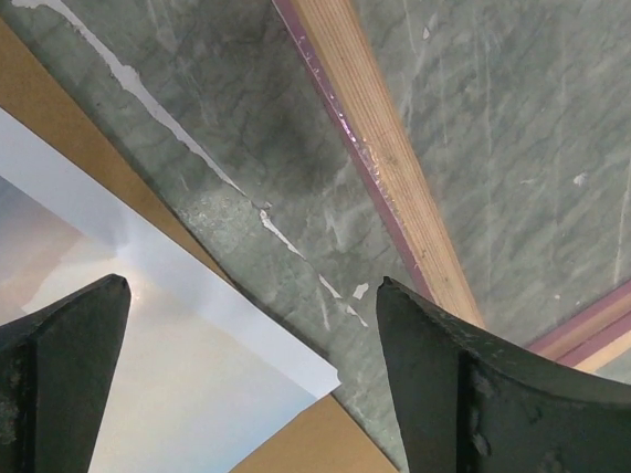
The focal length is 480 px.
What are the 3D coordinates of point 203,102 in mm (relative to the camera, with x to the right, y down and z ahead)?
(-36, -43, 149)

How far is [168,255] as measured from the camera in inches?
6.55

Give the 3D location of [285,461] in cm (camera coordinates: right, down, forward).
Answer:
(-1.6, 11.5, 24.5)

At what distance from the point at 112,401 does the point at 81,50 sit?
0.448 feet

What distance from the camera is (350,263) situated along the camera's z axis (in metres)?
0.202

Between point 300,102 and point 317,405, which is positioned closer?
point 300,102

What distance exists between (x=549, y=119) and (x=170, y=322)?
17.3cm

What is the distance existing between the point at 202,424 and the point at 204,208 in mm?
107

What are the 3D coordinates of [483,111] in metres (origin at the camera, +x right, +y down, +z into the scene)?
(0.064, -0.048, 0.189)

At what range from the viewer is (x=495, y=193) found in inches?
8.35

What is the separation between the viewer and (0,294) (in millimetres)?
150

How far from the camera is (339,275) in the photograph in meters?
0.203

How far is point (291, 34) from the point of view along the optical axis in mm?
149

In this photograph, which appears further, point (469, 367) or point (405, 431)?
point (405, 431)

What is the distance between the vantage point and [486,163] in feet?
0.663

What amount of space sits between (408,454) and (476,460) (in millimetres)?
43

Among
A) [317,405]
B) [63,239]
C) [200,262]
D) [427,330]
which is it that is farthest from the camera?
[317,405]

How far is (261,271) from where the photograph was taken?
0.188 metres

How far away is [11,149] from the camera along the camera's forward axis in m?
0.131

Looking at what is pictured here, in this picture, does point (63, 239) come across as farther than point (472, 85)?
No

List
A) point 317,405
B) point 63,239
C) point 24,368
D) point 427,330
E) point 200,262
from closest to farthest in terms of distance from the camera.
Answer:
point 24,368
point 427,330
point 63,239
point 200,262
point 317,405

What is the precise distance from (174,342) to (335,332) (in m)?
0.073

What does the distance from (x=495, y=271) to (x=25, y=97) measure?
0.207 meters
